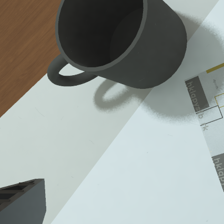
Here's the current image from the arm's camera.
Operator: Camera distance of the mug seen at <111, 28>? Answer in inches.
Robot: about 12.2 inches
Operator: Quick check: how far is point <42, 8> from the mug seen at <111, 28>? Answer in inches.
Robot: about 51.3 inches
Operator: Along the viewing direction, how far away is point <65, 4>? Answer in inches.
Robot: about 10.0 inches
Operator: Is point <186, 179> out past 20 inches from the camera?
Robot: no
